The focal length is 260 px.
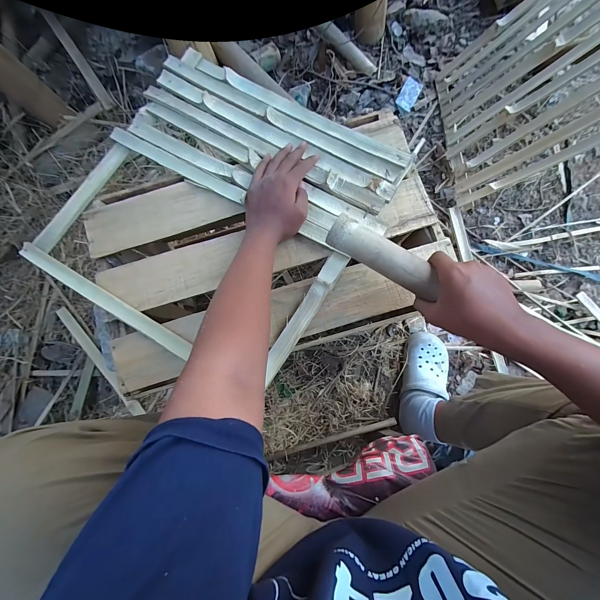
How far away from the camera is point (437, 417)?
22.15 inches

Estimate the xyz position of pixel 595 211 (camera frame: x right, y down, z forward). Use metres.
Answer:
(0.840, -0.250, 0.746)

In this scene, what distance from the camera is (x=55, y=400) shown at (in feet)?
2.560

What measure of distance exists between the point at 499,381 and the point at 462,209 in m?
0.489

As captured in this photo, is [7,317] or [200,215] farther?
[7,317]

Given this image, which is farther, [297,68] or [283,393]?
[297,68]

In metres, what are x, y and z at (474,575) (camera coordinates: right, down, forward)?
(0.142, 0.223, 0.213)

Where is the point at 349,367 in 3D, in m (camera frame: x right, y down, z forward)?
(0.137, 0.187, 0.728)

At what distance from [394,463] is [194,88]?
0.788 metres

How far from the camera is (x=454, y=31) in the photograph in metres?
0.847

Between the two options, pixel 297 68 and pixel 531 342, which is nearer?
pixel 531 342

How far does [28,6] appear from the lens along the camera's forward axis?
975mm

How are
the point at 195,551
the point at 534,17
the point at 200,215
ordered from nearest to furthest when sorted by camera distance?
the point at 195,551 < the point at 200,215 < the point at 534,17

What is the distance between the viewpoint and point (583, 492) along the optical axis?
0.903ft

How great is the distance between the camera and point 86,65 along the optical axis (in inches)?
34.78

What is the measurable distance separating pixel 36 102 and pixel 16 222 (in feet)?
1.213

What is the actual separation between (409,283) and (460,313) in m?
0.070

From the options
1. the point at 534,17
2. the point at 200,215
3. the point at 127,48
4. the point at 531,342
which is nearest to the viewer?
the point at 531,342

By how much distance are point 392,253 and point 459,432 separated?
1.337 feet

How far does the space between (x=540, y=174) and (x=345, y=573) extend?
102.8 cm

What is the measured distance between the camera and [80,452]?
32.1 cm

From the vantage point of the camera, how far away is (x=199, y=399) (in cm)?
21.3

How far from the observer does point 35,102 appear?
78.1cm
